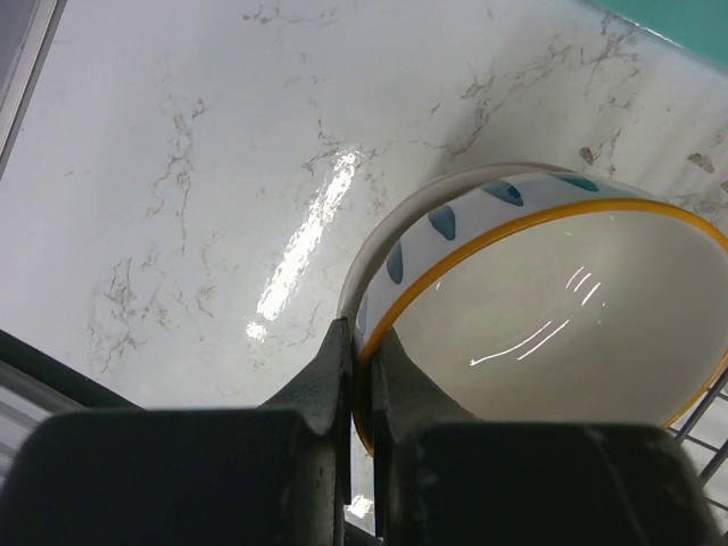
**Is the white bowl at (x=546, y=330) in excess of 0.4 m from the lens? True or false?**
False

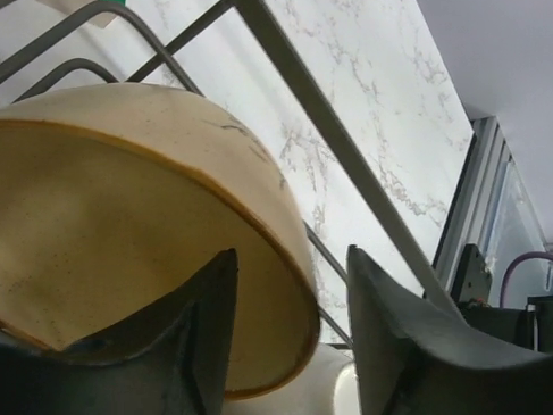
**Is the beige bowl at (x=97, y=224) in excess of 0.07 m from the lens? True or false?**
True

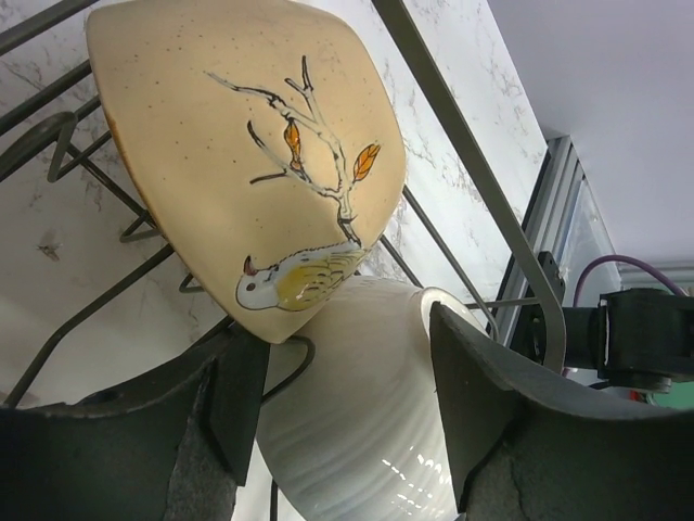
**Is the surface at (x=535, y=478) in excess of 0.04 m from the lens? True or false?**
True

